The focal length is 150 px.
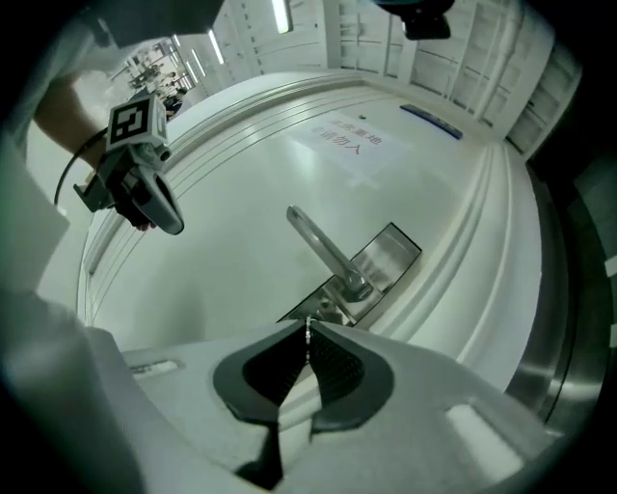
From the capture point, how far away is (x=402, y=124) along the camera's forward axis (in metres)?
0.36

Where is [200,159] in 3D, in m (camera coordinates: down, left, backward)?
(-0.297, 0.381, -0.390)

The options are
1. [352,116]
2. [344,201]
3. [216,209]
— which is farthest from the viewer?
[352,116]

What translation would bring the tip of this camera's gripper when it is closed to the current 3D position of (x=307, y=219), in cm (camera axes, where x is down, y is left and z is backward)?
(-8.2, -0.4, -5.4)

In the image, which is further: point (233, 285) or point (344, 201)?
point (344, 201)

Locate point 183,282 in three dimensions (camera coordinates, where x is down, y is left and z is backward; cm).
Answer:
(7.1, 24.4, -22.4)

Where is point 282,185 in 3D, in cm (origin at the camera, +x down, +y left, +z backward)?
(-12.2, 5.5, -28.2)

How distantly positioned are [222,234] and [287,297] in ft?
0.57

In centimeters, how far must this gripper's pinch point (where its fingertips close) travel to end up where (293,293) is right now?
9.6

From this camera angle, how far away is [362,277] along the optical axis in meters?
0.14

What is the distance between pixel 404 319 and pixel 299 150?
1.299 ft

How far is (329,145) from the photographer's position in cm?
32.3

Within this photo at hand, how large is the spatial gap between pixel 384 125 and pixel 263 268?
0.53 m

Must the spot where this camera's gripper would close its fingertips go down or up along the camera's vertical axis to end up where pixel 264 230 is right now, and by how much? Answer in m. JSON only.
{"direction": "up", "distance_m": 0.080}

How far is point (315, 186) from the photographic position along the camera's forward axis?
27.2 cm

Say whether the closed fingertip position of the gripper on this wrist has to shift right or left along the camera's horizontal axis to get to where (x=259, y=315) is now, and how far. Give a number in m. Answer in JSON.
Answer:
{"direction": "left", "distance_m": 0.065}

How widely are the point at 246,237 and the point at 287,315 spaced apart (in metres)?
0.15

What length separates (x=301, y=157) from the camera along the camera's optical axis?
313mm

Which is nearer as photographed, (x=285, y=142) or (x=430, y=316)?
(x=430, y=316)

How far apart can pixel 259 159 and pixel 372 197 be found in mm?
288

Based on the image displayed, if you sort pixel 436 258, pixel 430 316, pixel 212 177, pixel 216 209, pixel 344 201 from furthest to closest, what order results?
pixel 212 177 > pixel 216 209 > pixel 344 201 > pixel 436 258 > pixel 430 316

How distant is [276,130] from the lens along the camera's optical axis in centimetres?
38.6

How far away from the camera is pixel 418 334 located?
12.7 centimetres

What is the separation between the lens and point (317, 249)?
0.15 m

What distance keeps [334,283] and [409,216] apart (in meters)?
0.18

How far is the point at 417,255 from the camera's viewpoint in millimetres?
195

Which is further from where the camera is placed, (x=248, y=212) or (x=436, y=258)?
(x=248, y=212)
